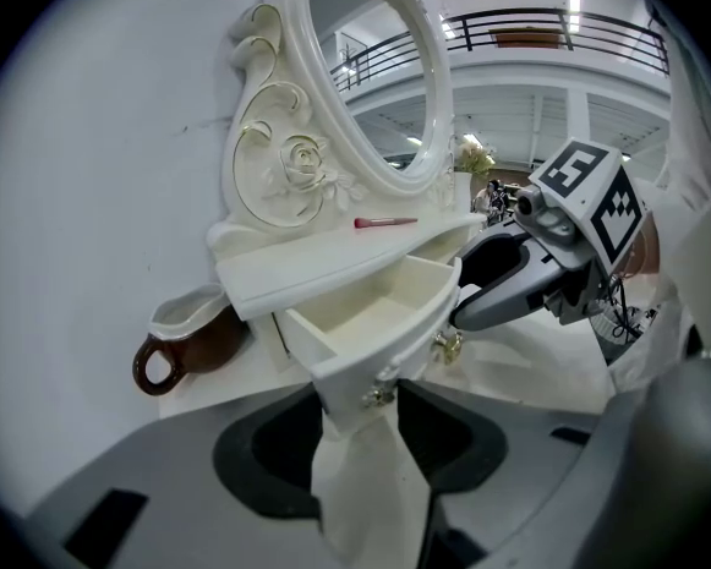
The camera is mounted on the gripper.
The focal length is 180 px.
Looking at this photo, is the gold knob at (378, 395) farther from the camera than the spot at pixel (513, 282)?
No
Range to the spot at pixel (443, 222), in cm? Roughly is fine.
Depth: 35 cm.
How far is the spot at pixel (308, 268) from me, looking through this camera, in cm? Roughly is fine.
I'd estimate 14 cm.
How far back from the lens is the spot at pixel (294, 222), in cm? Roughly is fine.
I'd say 23 cm.
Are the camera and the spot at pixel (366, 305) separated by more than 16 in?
No
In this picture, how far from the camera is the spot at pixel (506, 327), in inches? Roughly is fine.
It's 8 in away.
